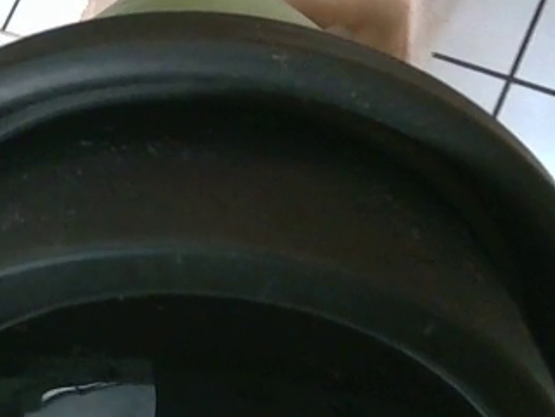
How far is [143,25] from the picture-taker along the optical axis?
6.3 centimetres

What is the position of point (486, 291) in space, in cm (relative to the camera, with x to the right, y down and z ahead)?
(1.8, 0.7, 6.6)

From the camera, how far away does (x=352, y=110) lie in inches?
2.59

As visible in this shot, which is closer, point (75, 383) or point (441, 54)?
point (75, 383)

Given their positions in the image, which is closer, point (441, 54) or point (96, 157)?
point (96, 157)

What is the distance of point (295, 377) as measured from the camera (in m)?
0.066

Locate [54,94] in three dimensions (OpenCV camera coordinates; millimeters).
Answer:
(-21, -11, 63)

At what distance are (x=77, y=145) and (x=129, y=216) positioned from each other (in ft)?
0.040

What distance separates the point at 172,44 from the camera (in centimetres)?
6.1

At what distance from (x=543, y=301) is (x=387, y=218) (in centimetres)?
2.6

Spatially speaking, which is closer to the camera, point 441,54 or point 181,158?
point 181,158

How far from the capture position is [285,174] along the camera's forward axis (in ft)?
0.203

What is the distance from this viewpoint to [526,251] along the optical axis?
0.076 meters

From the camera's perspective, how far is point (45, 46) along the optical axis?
62 millimetres

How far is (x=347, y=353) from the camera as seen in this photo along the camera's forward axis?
0.066 metres

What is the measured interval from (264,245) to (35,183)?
0.022m
